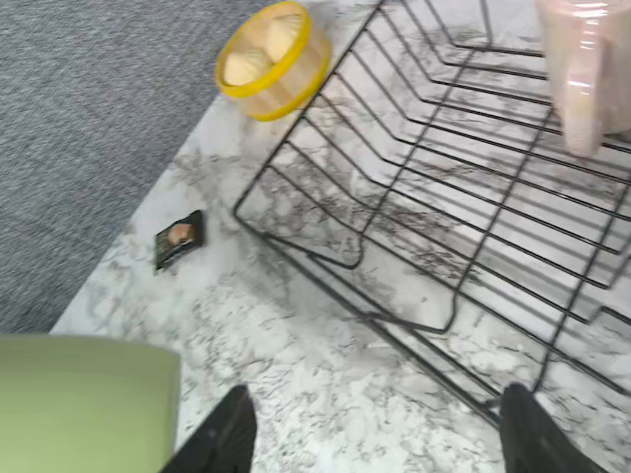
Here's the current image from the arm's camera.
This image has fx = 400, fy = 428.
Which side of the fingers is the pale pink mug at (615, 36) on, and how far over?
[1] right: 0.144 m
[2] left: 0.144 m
[1]

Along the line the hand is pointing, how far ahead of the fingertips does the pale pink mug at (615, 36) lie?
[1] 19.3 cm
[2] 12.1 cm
[1]

